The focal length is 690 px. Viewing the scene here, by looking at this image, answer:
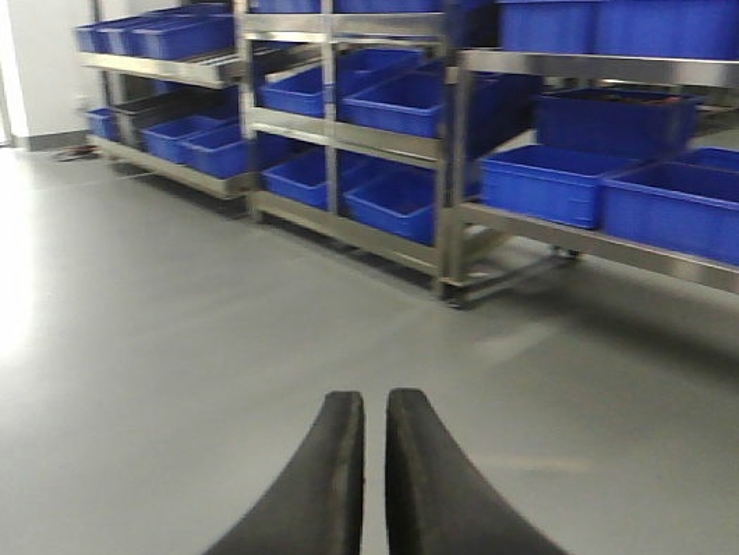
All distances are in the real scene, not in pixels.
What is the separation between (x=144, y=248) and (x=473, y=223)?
1.628 meters

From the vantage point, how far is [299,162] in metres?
3.428

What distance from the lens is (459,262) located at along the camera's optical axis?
245.3cm

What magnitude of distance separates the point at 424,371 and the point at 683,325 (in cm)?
92.4

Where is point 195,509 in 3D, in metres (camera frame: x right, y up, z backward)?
(-0.381, -0.511, -1.534)

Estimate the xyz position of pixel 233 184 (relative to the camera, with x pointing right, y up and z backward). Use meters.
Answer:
(-0.686, 0.469, -3.487)

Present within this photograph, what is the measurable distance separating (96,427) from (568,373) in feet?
4.361

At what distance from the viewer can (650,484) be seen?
1.577m

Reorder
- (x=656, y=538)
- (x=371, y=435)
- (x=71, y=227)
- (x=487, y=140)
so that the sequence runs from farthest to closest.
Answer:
1. (x=71, y=227)
2. (x=487, y=140)
3. (x=371, y=435)
4. (x=656, y=538)

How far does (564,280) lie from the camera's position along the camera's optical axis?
8.878 ft

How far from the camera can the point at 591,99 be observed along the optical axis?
7.750 feet

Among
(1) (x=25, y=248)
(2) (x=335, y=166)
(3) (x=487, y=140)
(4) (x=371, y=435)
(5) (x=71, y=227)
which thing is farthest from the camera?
(5) (x=71, y=227)

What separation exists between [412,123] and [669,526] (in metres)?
1.544

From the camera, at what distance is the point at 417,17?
2.294m

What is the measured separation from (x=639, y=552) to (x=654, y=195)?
94.1cm

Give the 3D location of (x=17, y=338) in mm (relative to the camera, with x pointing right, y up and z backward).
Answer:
(-1202, -207, -2384)

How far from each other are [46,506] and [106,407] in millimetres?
407

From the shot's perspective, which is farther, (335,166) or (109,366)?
(335,166)

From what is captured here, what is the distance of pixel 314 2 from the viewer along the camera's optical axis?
107.69 inches

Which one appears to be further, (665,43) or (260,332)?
(260,332)

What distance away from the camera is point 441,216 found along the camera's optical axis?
8.039ft

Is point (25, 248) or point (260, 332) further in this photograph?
point (25, 248)

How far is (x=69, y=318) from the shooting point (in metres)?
2.516
